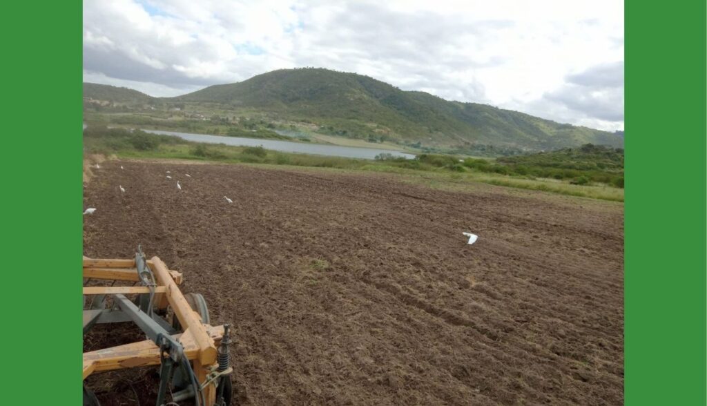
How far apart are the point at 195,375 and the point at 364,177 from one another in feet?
71.6

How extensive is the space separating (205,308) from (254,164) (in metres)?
28.8

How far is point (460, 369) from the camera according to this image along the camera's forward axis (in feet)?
13.7

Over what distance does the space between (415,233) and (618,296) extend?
4.25 metres

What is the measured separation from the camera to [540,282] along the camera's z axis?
7.03 m

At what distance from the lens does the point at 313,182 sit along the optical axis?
1986cm

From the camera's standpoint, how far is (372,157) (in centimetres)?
5450

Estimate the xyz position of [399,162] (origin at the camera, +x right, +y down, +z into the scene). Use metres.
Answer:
(3.95, -3.47, 39.16)

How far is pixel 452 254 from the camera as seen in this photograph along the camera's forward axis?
328 inches

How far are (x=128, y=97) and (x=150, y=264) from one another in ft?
5.44

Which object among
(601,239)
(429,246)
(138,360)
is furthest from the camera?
(601,239)

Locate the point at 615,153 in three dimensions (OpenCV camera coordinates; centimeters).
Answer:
(3353, -632, 5825)

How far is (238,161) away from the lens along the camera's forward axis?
34156 millimetres

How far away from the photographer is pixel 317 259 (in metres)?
7.55

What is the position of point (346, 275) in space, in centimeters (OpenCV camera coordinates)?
(-11, 107, 675)

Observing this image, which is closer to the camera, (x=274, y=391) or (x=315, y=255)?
(x=274, y=391)

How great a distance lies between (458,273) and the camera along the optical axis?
23.4 ft

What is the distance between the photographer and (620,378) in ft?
13.9

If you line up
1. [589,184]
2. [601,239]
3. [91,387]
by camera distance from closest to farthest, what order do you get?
[91,387] → [601,239] → [589,184]

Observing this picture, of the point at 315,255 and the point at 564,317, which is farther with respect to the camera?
the point at 315,255

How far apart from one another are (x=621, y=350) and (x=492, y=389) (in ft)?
6.29

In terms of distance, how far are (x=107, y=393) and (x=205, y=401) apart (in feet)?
3.57
